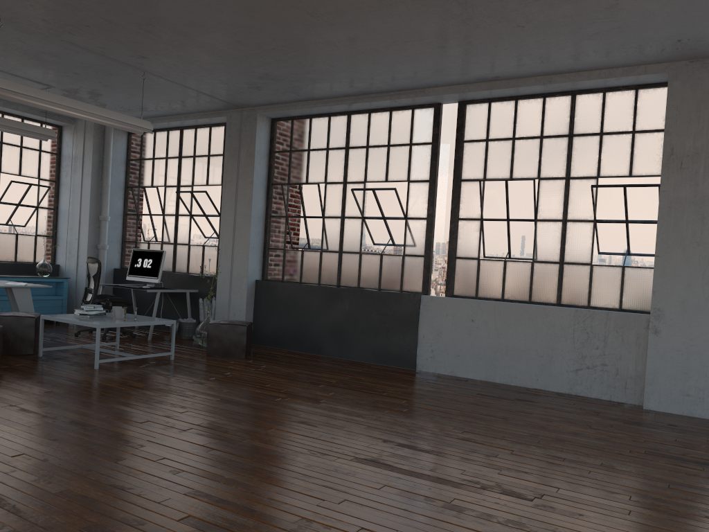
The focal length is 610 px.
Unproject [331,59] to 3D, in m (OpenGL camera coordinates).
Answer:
(-0.24, 2.28, -6.25)

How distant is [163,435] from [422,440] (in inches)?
68.2

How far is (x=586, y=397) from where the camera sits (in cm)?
619

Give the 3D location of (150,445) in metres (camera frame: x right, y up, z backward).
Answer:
(-1.25, -0.99, -3.76)

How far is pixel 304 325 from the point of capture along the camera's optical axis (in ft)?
26.5

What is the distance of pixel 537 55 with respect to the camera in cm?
578

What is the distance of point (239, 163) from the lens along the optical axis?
851 cm

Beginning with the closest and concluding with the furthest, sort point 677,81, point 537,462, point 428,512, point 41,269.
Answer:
1. point 428,512
2. point 537,462
3. point 677,81
4. point 41,269

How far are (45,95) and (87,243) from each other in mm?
4055

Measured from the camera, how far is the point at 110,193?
393 inches

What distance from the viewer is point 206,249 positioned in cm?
925

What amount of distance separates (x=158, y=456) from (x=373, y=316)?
4266mm

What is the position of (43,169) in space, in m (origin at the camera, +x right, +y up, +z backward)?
(-5.00, 1.83, -9.88)

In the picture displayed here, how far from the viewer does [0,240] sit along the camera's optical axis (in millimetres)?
9361

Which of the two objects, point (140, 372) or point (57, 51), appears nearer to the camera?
point (140, 372)

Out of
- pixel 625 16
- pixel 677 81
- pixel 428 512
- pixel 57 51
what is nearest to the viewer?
pixel 428 512

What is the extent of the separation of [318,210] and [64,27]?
11.7 ft

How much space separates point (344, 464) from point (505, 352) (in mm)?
3531

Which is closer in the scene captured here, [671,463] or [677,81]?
[671,463]

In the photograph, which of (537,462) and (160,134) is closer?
(537,462)

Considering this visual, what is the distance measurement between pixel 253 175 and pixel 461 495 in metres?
6.06

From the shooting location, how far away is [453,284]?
7158 millimetres

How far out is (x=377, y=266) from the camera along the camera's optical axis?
25.3 feet
